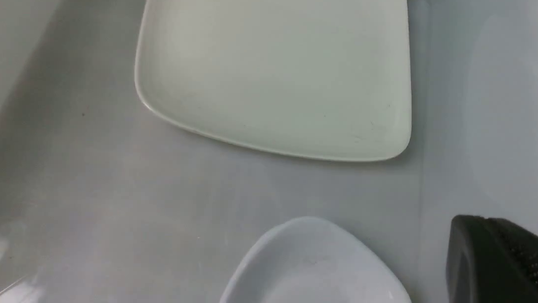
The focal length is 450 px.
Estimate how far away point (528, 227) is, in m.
0.279
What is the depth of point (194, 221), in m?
0.332
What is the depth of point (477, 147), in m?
0.345
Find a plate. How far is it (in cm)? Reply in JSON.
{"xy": [272, 63], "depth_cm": 39.7}
